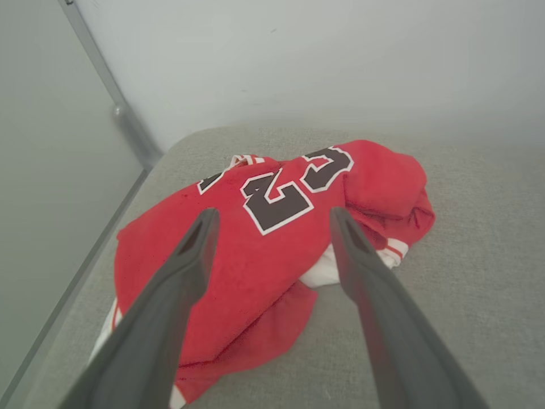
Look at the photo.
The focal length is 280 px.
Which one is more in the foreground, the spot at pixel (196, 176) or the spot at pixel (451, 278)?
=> spot at pixel (451, 278)
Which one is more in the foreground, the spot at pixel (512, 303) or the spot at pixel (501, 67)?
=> spot at pixel (512, 303)
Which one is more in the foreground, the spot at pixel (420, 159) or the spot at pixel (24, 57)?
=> spot at pixel (420, 159)
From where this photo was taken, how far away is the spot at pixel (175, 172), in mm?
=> 331
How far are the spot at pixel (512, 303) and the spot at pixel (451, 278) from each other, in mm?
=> 46
